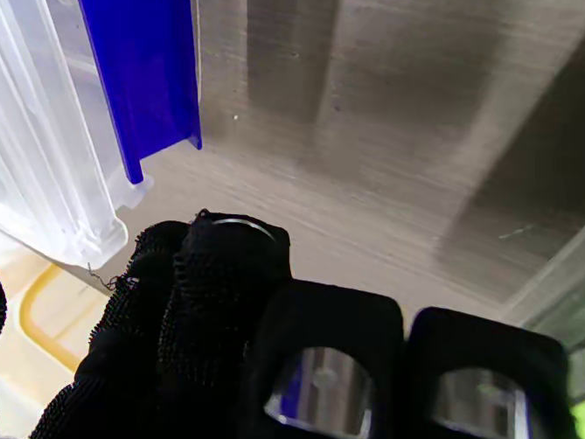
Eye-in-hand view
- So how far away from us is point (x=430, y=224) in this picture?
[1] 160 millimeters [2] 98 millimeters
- 1
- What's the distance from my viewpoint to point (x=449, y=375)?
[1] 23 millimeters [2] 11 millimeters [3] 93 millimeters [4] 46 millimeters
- 3
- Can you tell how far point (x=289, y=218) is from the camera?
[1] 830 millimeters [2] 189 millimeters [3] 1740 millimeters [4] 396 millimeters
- 2
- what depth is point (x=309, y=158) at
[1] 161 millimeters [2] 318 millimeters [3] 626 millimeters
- 1
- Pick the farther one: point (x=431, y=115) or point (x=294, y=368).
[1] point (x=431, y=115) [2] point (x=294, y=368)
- 1
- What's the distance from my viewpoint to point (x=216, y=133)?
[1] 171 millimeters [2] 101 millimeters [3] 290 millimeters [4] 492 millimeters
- 1
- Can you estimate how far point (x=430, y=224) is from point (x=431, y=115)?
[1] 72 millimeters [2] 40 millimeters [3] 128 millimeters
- 2
